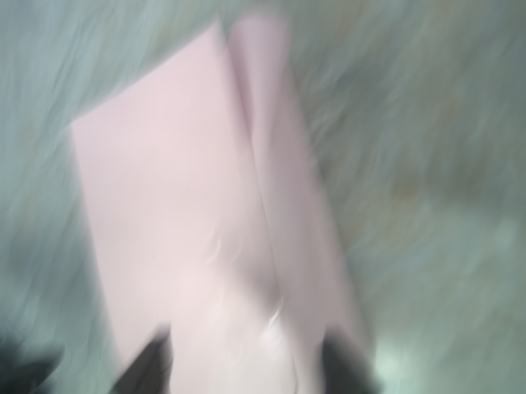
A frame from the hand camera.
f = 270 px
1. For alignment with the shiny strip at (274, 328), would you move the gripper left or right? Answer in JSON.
{"value": "right"}
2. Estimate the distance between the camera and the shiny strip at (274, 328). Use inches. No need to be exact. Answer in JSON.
{"value_in": 4}
